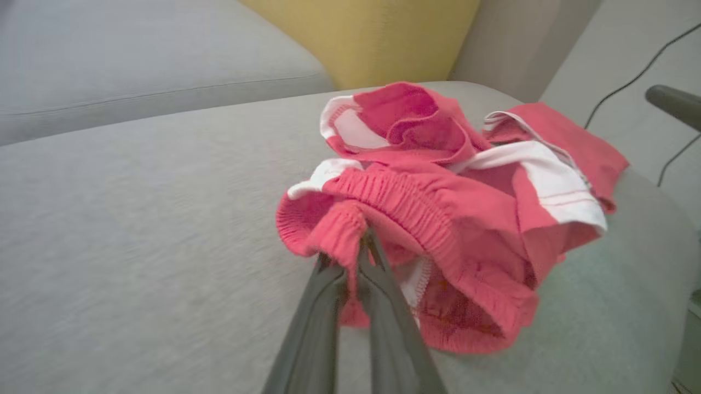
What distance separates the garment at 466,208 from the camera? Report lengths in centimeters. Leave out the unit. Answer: 12.0
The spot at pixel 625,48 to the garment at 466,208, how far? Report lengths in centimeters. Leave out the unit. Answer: 88.6
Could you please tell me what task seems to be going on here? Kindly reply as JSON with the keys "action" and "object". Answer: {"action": "grasping", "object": "garment"}
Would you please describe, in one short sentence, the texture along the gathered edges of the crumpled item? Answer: The gathered edges have a ribbed texture with fine parallel ridges.
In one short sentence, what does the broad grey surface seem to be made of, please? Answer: It seems to be covered in upholstery fabric.
